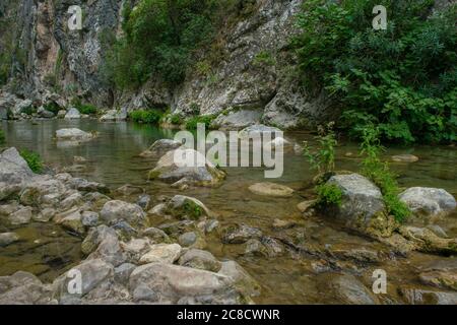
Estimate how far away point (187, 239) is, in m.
4.240
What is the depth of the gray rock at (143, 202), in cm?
578.9
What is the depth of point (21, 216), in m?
5.113
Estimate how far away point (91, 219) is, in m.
4.727
